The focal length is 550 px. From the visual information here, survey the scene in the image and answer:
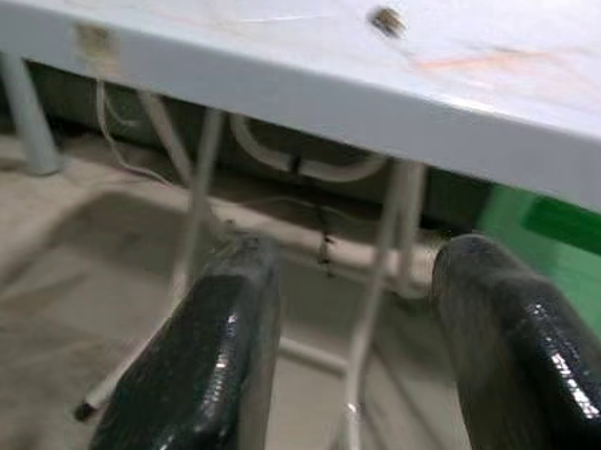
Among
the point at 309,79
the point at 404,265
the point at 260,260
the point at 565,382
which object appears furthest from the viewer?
the point at 404,265

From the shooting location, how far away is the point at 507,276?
75 millimetres

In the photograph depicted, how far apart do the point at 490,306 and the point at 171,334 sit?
0.04m

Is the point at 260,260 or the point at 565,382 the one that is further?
the point at 260,260

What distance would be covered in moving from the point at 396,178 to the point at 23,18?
0.56 meters

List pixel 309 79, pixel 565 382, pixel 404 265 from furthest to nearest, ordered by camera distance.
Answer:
pixel 404 265
pixel 309 79
pixel 565 382

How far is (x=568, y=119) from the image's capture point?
266 mm

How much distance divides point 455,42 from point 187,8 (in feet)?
0.63

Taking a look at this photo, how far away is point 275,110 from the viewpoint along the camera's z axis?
326 mm

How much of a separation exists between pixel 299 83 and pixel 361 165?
21.18 inches

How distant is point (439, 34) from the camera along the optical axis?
377 millimetres

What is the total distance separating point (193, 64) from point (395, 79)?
0.415 ft

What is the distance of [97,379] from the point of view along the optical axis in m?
0.99

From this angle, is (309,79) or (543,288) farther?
(309,79)

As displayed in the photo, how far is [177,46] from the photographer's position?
33.5 cm

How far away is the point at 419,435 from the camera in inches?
36.76

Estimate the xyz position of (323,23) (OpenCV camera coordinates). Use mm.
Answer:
(17, -143, 379)

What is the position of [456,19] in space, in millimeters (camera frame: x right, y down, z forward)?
(122, -160, 412)

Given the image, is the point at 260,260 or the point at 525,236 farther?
the point at 525,236

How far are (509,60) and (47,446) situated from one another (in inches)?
35.72

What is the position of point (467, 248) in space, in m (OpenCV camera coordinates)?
(0.029, 0.004, 0.093)

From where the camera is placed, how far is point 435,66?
31.8cm

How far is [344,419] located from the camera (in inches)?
37.45
